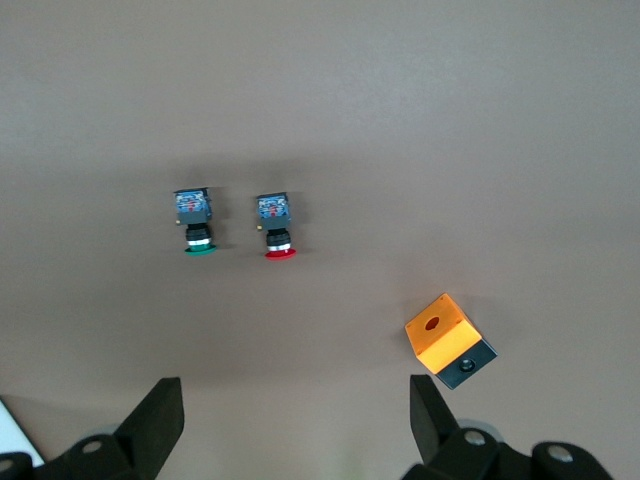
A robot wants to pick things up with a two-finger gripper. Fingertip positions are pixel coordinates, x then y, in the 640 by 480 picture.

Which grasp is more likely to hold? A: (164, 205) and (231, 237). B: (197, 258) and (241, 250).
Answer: A

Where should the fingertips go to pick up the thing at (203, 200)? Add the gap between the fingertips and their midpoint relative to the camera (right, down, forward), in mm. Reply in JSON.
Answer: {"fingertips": [[174, 221], [222, 217]], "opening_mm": 59, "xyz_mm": [-151, -27, 471]}

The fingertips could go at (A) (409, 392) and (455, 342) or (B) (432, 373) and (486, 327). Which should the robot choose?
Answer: B

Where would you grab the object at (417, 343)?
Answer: [[434, 374], [480, 321]]

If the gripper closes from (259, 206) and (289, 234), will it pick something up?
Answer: No

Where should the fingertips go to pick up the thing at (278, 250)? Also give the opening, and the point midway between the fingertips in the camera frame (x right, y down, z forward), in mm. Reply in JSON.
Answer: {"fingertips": [[251, 227], [299, 222]], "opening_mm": 60, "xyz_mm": [-57, -20, 471]}

